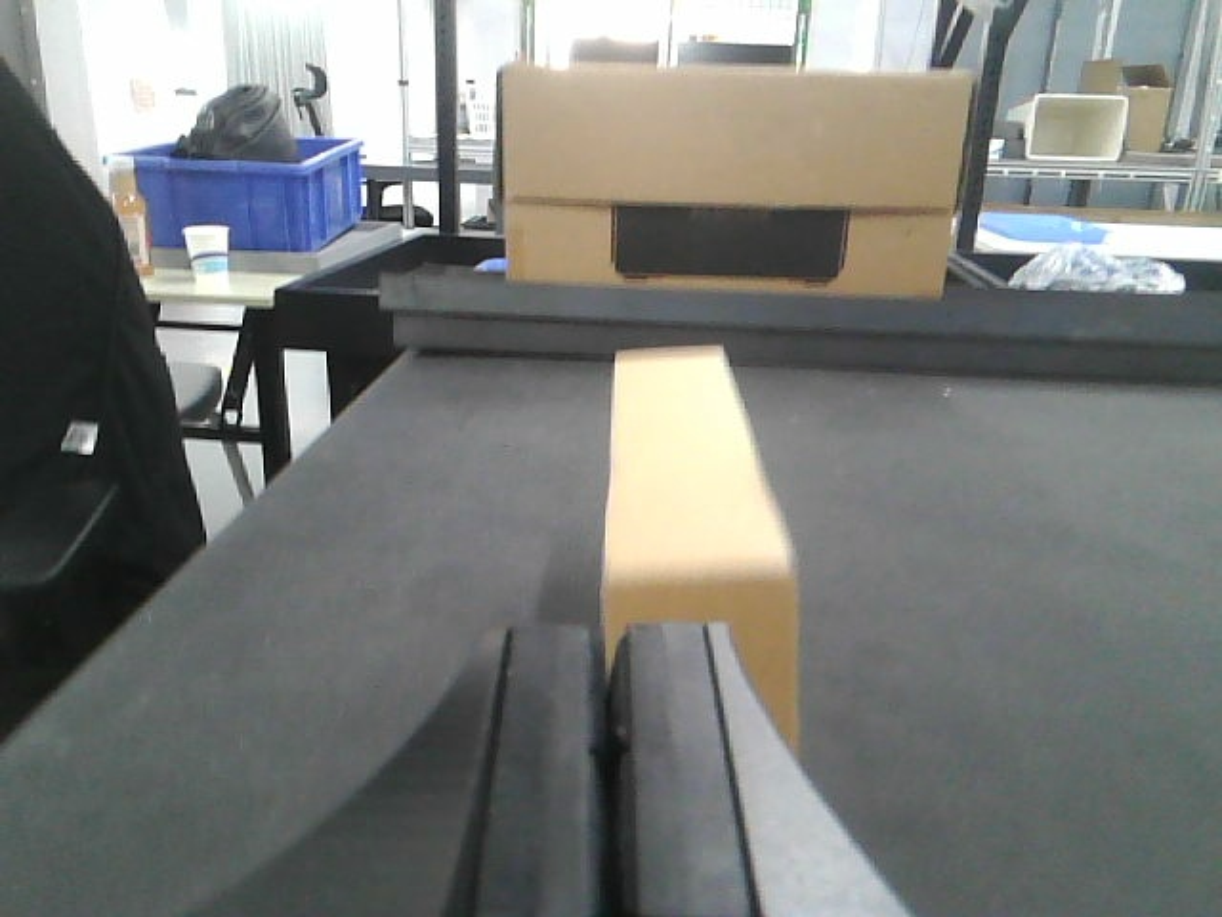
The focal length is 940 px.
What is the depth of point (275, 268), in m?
1.63
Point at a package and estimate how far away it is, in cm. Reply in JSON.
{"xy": [688, 497], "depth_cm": 30.3}
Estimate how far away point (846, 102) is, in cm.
94.0
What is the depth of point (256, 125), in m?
1.71
